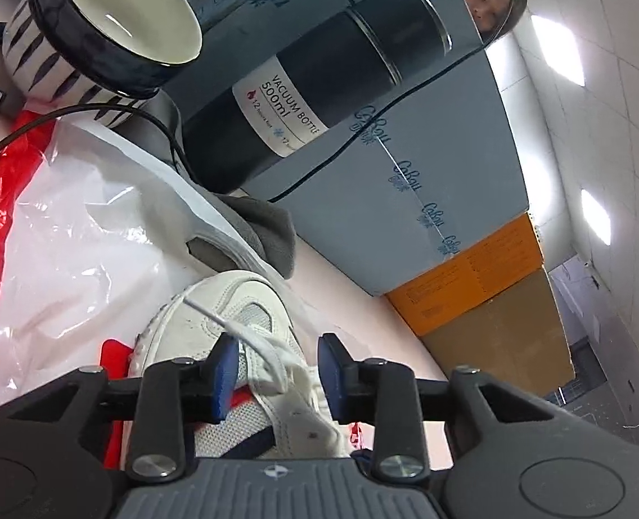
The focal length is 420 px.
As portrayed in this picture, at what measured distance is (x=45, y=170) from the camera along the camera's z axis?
0.172 m

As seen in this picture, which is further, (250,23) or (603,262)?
(603,262)

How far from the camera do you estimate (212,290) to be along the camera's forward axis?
0.200 metres

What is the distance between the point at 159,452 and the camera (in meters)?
0.063

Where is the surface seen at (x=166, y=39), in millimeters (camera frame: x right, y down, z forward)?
(-99, -146, 239)

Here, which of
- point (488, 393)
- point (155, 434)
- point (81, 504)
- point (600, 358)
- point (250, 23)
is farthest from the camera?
point (600, 358)

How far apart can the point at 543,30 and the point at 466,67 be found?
3.865 metres

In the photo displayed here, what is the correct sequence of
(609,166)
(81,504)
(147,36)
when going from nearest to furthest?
(81,504)
(147,36)
(609,166)

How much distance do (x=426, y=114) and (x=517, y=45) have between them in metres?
4.645

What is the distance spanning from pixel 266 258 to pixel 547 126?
5345mm

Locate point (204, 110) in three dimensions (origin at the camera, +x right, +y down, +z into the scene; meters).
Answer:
(-0.081, -0.107, 0.281)

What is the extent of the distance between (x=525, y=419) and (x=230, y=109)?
25.5 cm

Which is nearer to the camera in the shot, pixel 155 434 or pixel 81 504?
pixel 81 504

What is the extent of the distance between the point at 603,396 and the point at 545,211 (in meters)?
3.062

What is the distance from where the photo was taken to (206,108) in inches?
11.04

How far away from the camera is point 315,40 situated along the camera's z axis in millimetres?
251

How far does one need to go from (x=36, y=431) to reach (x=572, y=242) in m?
6.921

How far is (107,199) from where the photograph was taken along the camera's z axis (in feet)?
0.639

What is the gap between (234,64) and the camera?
0.974ft

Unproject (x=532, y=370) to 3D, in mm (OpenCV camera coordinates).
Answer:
(508, 262, 885)

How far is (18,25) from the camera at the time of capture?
0.158 metres

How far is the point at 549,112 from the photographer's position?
4.185 m

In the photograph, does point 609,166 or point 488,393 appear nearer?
point 488,393
